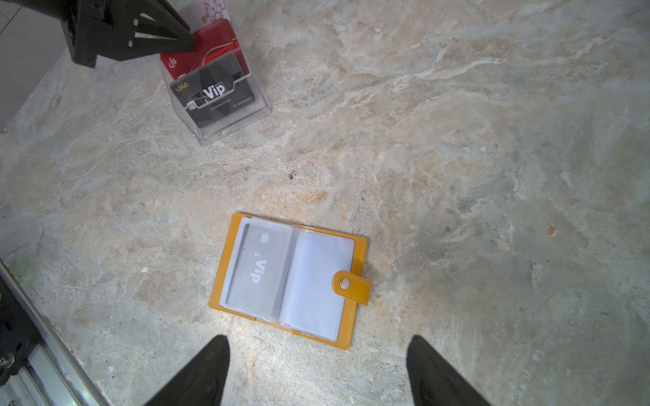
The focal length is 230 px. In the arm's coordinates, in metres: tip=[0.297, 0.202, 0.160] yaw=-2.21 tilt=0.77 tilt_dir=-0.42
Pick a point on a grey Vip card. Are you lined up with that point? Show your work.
Grey Vip card: at (265, 255)
Going straight down, the gripper lands at: (339, 314)
Offset right in the picture: about -0.079 m
Offset up in the picture: about 0.056 m
Picture right, in the arm's axes = (cos(yaw), sin(yaw)) = (cos(-2.21), sin(-2.21)) = (-0.597, -0.803)
Picture up, in the arm's axes = (-sin(yaw), cos(yaw)) = (0.803, -0.597)
Move = offset right * picture right + offset up * picture up = -0.079 * (-0.597, -0.803) + 0.056 * (0.803, -0.597) = (0.092, 0.030) m
Goal = tip + move = (0.297, 0.202) + (0.092, 0.030) = (0.389, 0.232) m
Length of the move = sqrt(0.092^2 + 0.030^2) = 0.097 m
Lined up (within 0.02 m)? 0.097 >= 0.02, so no
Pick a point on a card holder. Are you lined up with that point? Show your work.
Card holder: at (283, 264)
Going straight down, the gripper lands at: (339, 314)
Offset right in the picture: about -0.058 m
Offset up in the picture: about 0.046 m
Picture right, in the arm's axes = (cos(yaw), sin(yaw)) = (cos(-2.21), sin(-2.21)) = (-0.597, -0.803)
Picture up, in the arm's axes = (-sin(yaw), cos(yaw)) = (0.803, -0.597)
Move = offset right * picture right + offset up * picture up = -0.058 * (-0.597, -0.803) + 0.046 * (0.803, -0.597) = (0.072, 0.019) m
Goal = tip + move = (0.297, 0.202) + (0.072, 0.019) = (0.369, 0.221) m
Length of the move = sqrt(0.072^2 + 0.019^2) = 0.074 m
Lined up (within 0.02 m)? 0.074 >= 0.02, so no
